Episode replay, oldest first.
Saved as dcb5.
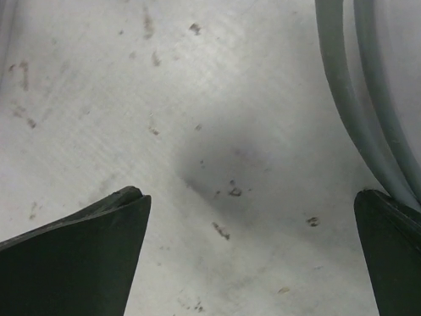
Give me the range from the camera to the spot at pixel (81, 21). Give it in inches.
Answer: 6.4
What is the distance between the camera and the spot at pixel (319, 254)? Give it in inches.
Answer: 6.4
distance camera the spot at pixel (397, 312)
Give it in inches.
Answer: 4.1
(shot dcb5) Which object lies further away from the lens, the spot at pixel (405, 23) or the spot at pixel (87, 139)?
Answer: spot at pixel (87, 139)
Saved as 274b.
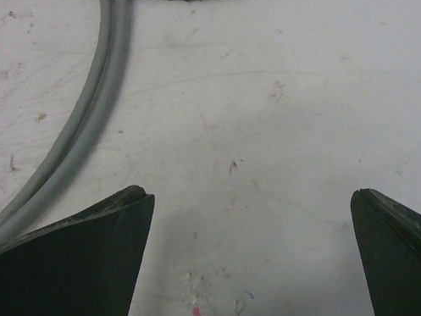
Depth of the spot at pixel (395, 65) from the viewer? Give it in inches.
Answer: 9.0
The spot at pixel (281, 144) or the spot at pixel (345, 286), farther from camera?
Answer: spot at pixel (281, 144)
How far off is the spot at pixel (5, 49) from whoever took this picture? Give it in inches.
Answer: 8.9
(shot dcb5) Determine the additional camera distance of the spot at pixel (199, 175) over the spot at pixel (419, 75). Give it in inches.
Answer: 2.0
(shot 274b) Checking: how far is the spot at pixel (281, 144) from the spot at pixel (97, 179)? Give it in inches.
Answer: 3.9
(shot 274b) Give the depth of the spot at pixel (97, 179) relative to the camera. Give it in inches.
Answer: 7.8
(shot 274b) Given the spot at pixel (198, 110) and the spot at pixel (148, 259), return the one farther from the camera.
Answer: spot at pixel (198, 110)
